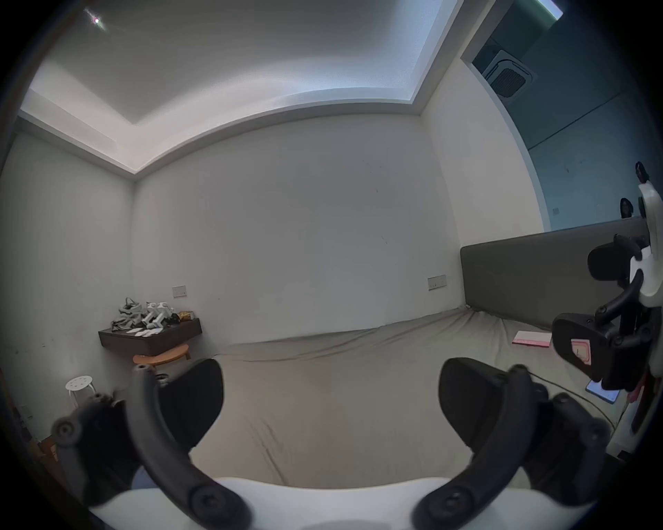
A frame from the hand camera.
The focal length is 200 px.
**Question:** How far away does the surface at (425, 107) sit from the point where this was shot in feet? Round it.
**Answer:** 4 feet

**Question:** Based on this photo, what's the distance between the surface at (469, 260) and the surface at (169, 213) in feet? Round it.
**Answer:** 9 feet

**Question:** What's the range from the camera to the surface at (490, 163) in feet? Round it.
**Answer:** 3 feet

